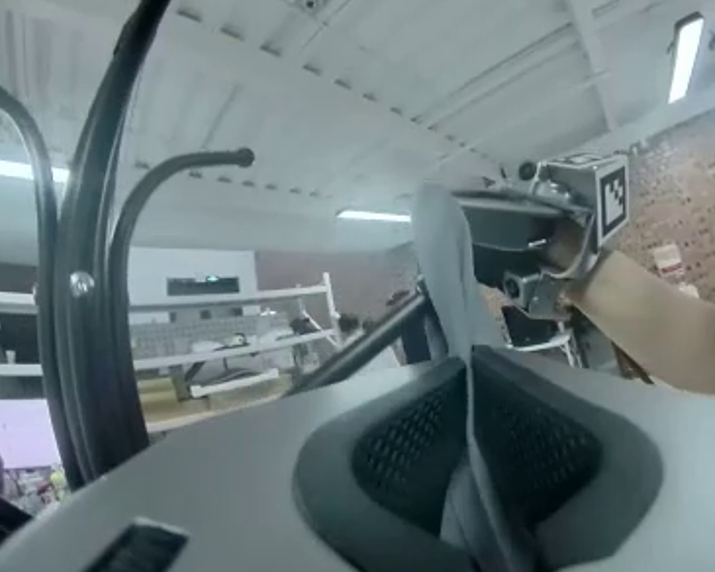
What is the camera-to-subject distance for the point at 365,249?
4.493 m

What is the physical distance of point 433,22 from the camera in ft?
3.780

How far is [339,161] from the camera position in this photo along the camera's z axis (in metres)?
2.621

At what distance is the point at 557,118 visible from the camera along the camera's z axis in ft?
6.640

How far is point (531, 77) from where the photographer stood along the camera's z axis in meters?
1.532

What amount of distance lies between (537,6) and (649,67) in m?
1.511

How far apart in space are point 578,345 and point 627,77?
109.59 inches

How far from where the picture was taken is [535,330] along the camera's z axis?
283.4cm

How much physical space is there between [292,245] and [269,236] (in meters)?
0.306

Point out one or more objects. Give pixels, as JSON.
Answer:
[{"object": "cloth", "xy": [449, 249]}]

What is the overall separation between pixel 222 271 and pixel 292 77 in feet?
10.462

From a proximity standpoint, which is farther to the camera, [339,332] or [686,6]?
[339,332]

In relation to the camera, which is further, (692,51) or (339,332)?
(339,332)

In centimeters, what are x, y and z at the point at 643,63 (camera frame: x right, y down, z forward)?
(224.1, -176.7, 116.4)

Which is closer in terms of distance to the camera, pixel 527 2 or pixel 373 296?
pixel 527 2

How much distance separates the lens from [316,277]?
4.639 meters

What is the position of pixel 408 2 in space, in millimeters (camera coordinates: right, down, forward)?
(136, -1379, 1039)

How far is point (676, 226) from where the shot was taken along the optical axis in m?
1.760
